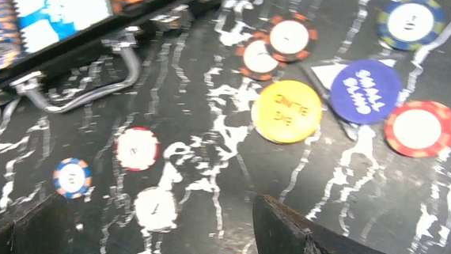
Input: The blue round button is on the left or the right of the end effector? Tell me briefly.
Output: Going by the photo, right.
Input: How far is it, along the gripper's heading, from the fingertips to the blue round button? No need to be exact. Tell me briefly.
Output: Roughly 12 centimeters.
